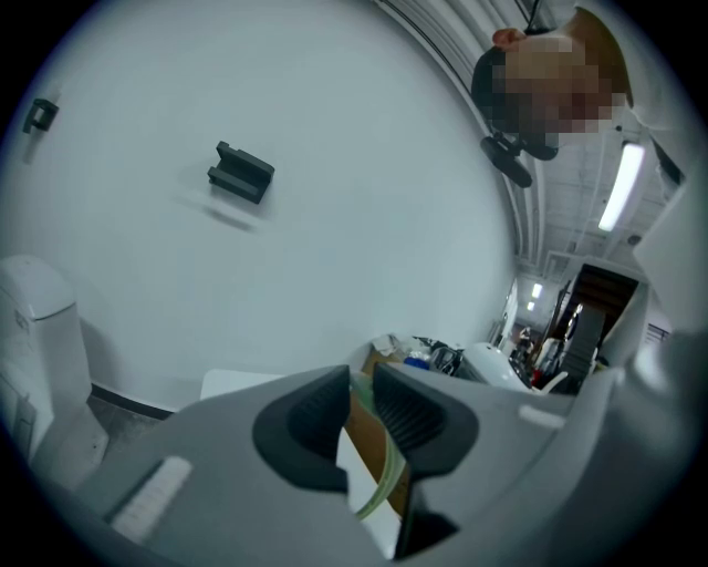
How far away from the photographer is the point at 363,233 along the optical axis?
679mm

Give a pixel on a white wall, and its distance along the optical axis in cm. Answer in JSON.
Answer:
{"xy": [331, 133], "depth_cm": 49.2}

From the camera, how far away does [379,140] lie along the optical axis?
59.3 cm

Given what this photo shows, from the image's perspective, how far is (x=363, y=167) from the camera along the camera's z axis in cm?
59.7

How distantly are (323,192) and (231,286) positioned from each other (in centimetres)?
45.6

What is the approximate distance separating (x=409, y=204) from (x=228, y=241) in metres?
0.789

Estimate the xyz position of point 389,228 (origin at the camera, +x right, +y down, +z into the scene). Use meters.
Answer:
(0.147, -0.258, 0.743)

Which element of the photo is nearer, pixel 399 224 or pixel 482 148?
pixel 399 224

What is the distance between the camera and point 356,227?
0.656 meters

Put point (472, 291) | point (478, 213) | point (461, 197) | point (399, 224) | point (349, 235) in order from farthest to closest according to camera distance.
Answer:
point (472, 291)
point (478, 213)
point (461, 197)
point (399, 224)
point (349, 235)

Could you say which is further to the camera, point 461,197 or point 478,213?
point 478,213

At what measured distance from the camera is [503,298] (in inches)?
104.09

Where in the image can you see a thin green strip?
[381, 487]

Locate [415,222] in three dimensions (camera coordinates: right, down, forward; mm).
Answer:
(298, -325, 815)

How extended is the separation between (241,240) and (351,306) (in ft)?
1.653

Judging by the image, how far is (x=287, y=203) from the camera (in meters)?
0.500

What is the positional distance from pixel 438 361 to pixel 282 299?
28.96 inches

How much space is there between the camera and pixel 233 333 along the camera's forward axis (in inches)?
20.10

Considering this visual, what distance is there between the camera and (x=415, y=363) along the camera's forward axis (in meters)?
0.722
